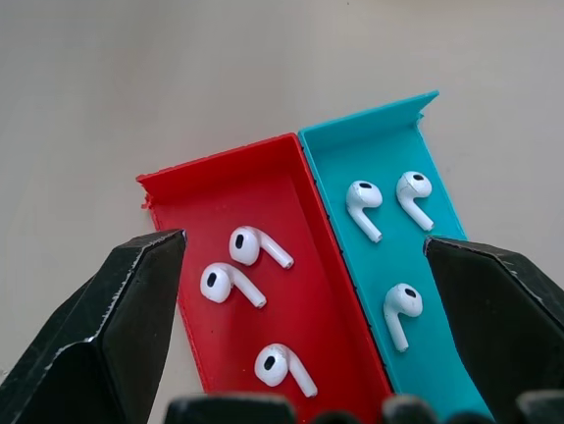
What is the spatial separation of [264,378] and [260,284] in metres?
0.040

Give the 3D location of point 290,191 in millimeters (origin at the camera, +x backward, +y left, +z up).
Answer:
(-187, -4, 10)

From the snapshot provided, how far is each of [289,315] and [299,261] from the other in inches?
0.99

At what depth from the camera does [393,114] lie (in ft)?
0.569

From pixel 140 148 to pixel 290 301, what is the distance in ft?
0.333

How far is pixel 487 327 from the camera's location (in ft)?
0.252

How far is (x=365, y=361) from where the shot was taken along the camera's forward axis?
0.163 m

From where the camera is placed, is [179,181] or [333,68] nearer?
[179,181]

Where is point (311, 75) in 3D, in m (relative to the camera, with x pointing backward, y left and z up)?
(-0.203, -0.015, 0.071)

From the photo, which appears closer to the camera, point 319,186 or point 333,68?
point 319,186

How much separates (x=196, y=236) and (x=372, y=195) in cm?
8.3

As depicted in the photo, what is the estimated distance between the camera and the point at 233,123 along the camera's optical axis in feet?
0.633

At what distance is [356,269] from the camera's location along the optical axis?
18.0 centimetres

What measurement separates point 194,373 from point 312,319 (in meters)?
0.057

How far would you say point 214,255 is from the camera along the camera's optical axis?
0.587ft

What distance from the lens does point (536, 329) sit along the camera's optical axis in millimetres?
64

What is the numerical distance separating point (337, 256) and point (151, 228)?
8.6 centimetres

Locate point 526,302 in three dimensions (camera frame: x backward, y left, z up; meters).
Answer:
(-0.066, -0.042, -0.016)

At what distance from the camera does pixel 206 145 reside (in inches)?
7.46

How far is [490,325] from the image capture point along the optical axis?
0.076m
